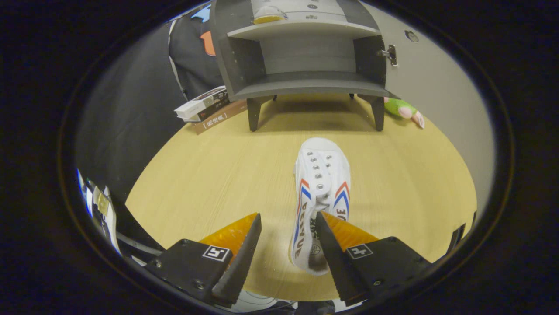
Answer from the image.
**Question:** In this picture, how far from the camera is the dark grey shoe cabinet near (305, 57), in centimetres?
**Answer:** 38.5 centimetres

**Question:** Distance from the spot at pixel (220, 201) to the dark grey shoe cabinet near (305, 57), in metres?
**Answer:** 0.587 metres

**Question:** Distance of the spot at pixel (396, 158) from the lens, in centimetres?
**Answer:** 25.0 centimetres

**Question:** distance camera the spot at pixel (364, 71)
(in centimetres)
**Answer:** 31.5 centimetres

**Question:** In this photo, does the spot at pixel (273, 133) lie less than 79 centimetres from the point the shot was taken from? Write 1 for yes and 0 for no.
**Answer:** 1

